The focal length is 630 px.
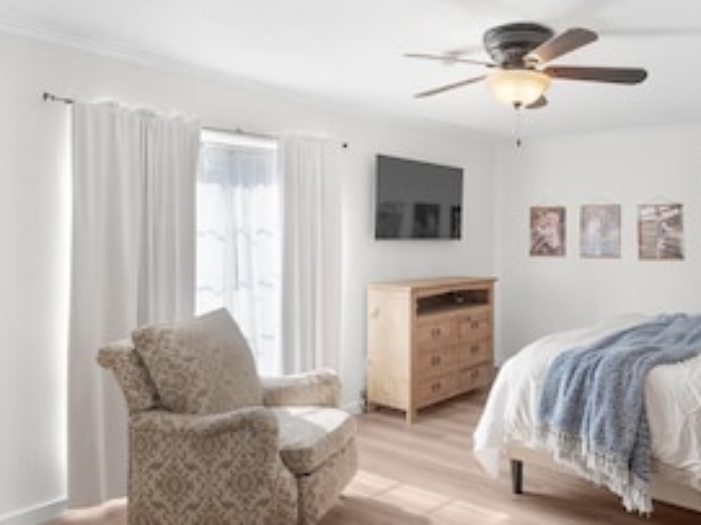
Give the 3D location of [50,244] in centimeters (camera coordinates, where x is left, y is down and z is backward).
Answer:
(142, -10, -340)

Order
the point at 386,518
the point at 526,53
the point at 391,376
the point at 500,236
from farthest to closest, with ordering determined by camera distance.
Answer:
the point at 500,236 > the point at 391,376 > the point at 386,518 > the point at 526,53

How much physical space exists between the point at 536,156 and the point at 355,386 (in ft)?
9.66

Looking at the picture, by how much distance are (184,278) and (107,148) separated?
822mm

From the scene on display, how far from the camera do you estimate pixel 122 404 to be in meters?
3.63

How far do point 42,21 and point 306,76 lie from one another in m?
1.37

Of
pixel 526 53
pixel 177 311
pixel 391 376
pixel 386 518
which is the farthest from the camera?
pixel 391 376

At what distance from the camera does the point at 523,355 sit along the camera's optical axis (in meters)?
3.31

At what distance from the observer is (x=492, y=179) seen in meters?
6.35

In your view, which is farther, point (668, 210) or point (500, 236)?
point (500, 236)

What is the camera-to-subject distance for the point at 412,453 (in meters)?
4.02

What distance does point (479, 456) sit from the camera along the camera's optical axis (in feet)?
10.8

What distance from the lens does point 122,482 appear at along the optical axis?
363cm

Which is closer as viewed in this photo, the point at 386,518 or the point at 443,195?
the point at 386,518

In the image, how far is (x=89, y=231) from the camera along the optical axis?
3.43 m

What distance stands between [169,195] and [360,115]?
69.9 inches

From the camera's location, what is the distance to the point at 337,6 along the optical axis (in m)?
2.70

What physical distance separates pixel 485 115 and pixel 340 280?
5.80 feet

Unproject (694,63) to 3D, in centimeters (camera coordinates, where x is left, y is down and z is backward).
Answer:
(-195, -113, -326)

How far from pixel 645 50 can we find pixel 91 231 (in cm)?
301

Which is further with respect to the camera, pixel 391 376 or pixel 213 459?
pixel 391 376

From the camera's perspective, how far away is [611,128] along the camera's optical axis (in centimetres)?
533

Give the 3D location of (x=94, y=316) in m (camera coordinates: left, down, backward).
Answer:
(1.24, 0.26, -3.48)
